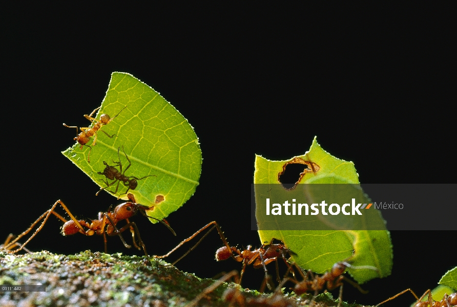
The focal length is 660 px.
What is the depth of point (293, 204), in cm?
6.2
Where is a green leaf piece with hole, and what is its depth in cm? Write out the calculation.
Pixel: (143, 147)
Edge pixels: (107, 90), (181, 205)
Apparent size = √((181 - 107)² + (205 - 90)²) = 137 px
Physical size ≈ 1.3 cm
Distance = focal length × physical size / apparent size = 660 × 1.3 / 137 = 6.3 cm
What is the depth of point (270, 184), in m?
0.061
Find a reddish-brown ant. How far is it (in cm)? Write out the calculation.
Pixel: (96, 224)
Edge pixels: (4, 247), (167, 224)
Apparent size = √((167 - 4)² + (247 - 224)²) = 165 px
Physical size ≈ 1.7 cm
Distance = focal length × physical size / apparent size = 660 × 1.7 / 165 = 6.8 cm
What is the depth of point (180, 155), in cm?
6.4
